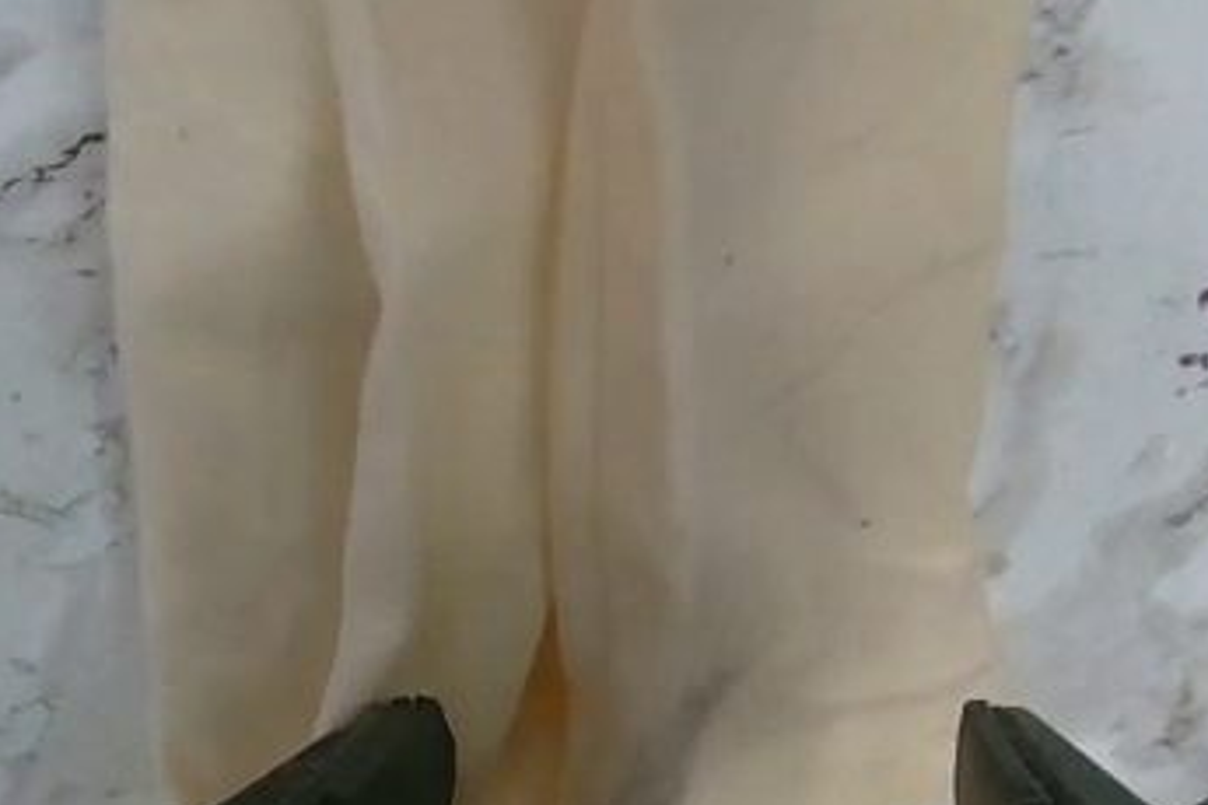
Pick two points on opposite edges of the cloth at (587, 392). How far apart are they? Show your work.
Actual span ≈ 10.7 cm
Endpoints: (127, 392), (982, 392)
Apparent span = 982 − 127 = 855 px
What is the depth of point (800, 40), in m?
0.157
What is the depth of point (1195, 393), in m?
0.220
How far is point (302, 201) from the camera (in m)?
0.143
